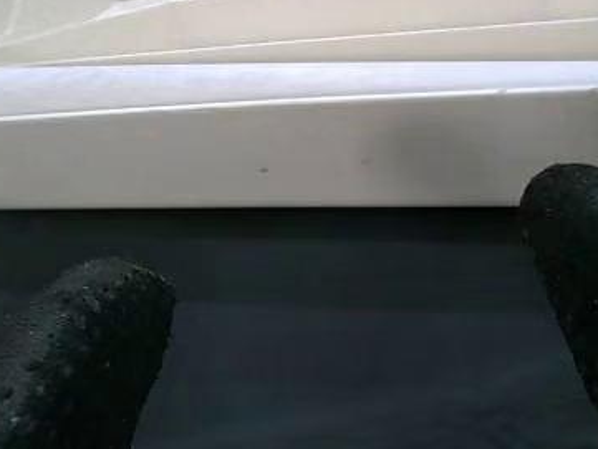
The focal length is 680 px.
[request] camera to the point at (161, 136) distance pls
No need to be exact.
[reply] 21 cm, roughly.
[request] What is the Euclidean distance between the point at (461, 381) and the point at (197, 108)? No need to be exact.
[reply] The distance is about 11 cm.
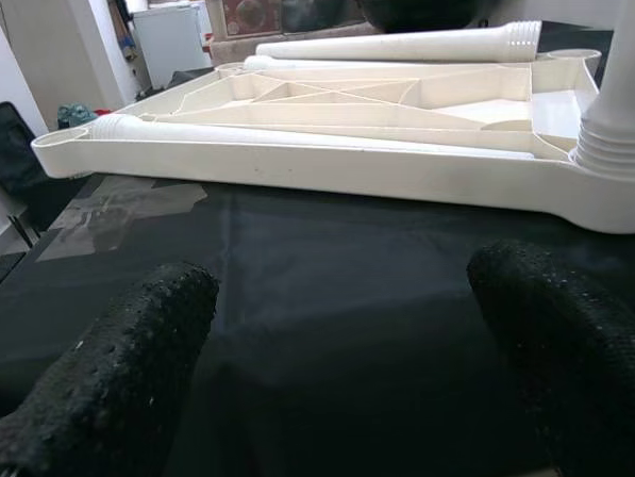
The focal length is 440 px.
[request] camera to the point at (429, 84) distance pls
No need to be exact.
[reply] 44 cm, roughly.
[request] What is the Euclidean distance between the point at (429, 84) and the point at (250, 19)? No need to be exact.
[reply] The distance is about 109 cm.
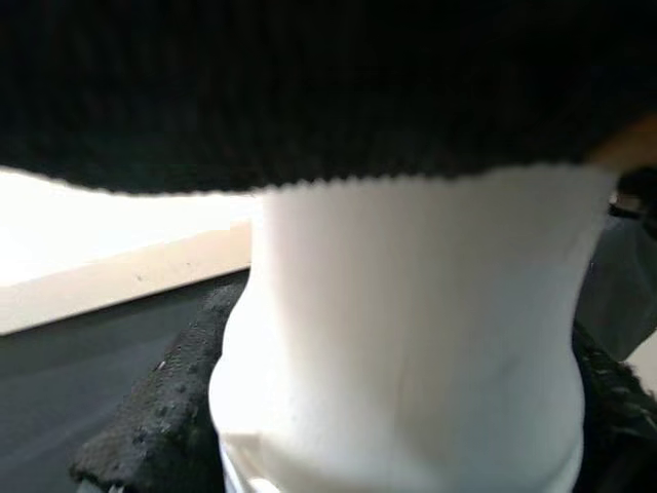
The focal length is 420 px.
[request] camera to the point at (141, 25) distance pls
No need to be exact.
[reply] 5 cm, roughly.
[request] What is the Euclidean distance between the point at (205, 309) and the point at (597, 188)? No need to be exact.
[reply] The distance is about 7 cm.
